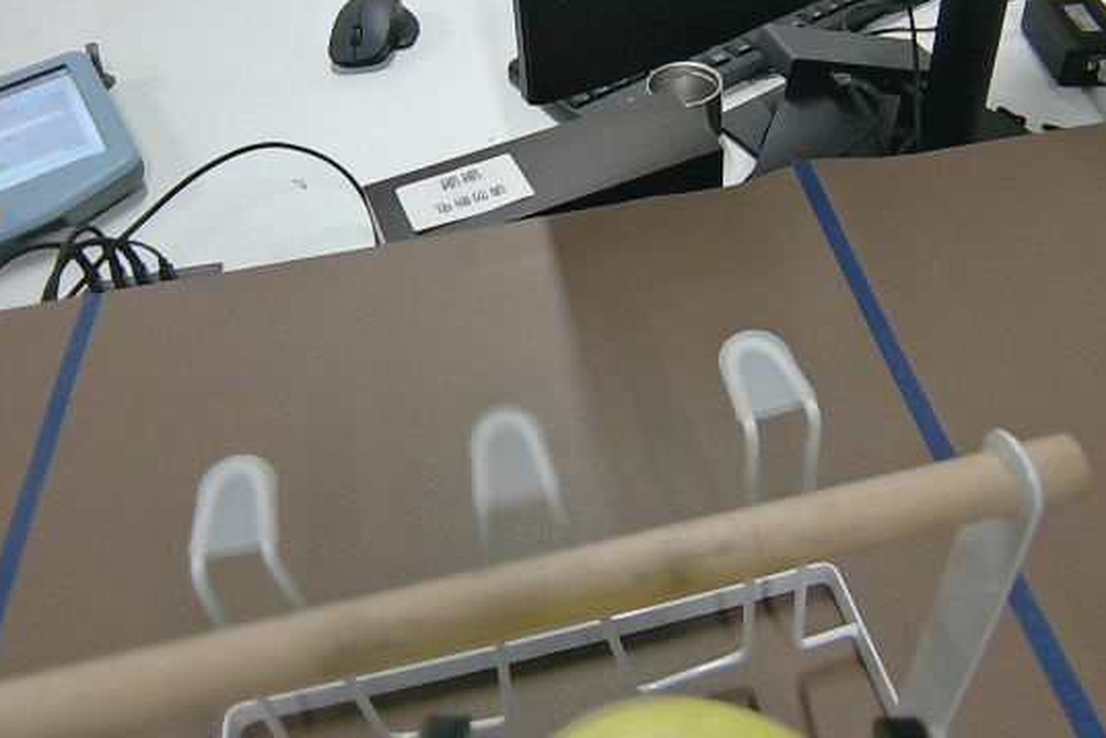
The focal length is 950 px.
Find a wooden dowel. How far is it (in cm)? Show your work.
Pixel: (402, 625)
Endpoints: (469, 573), (486, 643)
Size in pixels = sqrt((486 - 469)**2 + (643 - 573)**2) = 72 px
Actual size ~ 1.4 cm
Depth = focal length * actual size / size in pixels = 950 * 1.4 / 72 = 18.5 cm
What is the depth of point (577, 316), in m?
0.479
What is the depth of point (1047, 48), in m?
0.770
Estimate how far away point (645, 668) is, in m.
0.347
